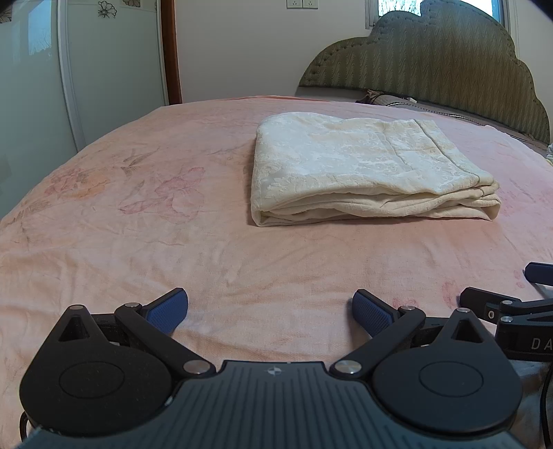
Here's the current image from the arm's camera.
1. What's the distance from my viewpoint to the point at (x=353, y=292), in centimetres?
Roughly 15.1 cm from the viewpoint.
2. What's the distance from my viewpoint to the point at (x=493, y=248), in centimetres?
Somewhere near 17.9 cm.
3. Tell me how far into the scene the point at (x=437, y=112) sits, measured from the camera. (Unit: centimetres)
Depth: 107.7 cm.
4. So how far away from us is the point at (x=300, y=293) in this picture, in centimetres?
The depth is 15.2 cm.
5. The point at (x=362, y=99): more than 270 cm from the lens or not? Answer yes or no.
no
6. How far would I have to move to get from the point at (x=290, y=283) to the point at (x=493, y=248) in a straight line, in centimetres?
My estimate is 19.9 cm.
